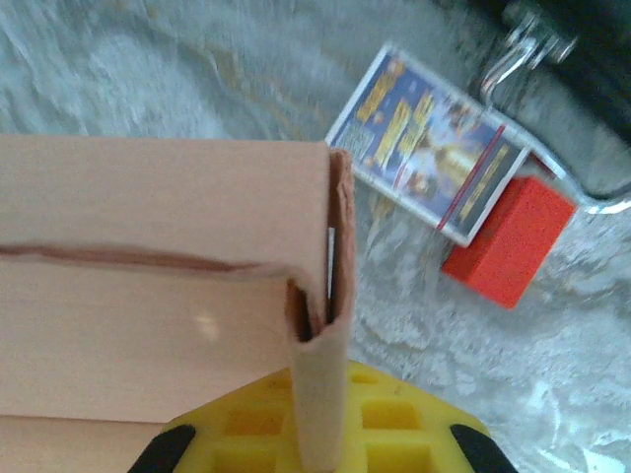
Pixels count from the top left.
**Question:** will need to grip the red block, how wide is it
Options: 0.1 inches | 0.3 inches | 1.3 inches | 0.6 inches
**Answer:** 1.3 inches

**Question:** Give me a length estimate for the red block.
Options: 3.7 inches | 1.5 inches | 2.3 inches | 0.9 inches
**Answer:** 2.3 inches

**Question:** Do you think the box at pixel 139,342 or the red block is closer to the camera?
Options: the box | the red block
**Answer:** the box

